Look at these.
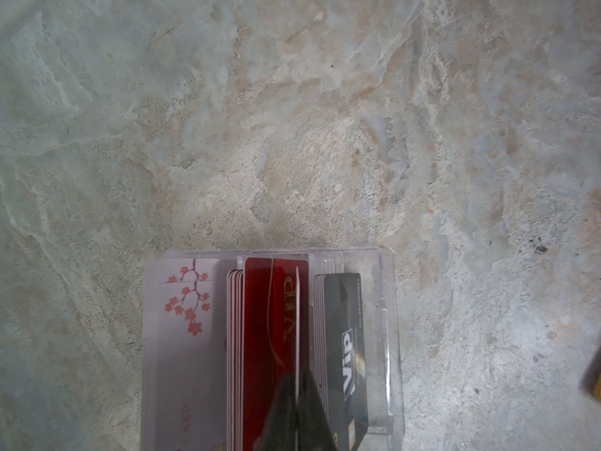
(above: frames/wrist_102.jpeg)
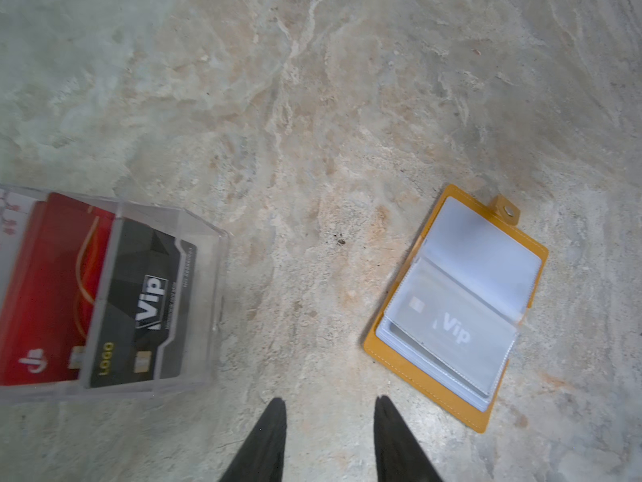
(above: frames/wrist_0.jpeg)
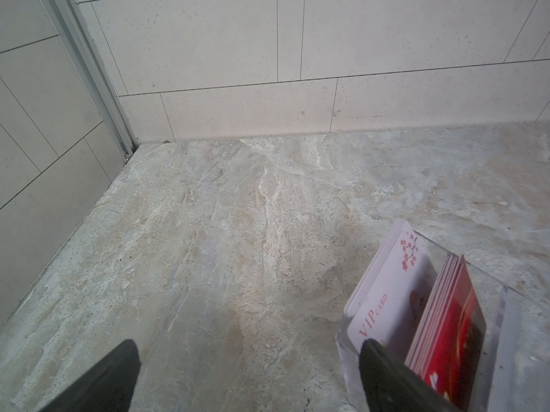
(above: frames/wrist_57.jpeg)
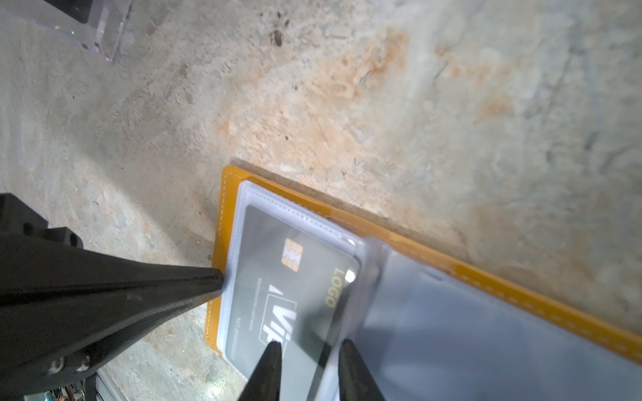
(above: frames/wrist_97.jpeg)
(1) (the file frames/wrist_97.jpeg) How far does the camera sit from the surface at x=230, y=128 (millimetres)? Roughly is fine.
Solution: 117 millimeters
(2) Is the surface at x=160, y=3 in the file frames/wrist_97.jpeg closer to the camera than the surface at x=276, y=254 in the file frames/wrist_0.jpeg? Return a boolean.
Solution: True
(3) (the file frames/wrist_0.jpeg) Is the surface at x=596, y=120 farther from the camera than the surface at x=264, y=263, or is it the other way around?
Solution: The surface at x=596, y=120
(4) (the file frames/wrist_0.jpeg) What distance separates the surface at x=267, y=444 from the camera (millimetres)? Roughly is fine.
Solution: 69 millimeters
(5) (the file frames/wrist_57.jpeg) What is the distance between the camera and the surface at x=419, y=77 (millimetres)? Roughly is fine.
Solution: 415 millimeters
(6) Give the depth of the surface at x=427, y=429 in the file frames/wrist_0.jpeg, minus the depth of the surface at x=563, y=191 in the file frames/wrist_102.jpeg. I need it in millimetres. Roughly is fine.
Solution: 25 millimeters
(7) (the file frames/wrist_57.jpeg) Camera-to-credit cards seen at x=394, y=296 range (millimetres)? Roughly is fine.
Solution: 148 millimeters
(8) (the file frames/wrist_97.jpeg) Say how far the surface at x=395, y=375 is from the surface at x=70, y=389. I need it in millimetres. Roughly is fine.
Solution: 392 millimeters
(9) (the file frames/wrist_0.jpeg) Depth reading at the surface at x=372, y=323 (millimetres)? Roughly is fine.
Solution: 207 millimeters
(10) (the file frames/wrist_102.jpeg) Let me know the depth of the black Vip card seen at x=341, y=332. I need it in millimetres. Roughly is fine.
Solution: 123 millimeters
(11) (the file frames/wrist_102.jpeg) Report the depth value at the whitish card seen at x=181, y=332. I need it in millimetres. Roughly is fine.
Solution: 105 millimeters
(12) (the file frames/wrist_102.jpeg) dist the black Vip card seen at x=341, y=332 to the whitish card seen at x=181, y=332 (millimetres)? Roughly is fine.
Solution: 74 millimeters
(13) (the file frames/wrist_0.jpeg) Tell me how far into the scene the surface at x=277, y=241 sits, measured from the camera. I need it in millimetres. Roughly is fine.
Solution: 220 millimeters
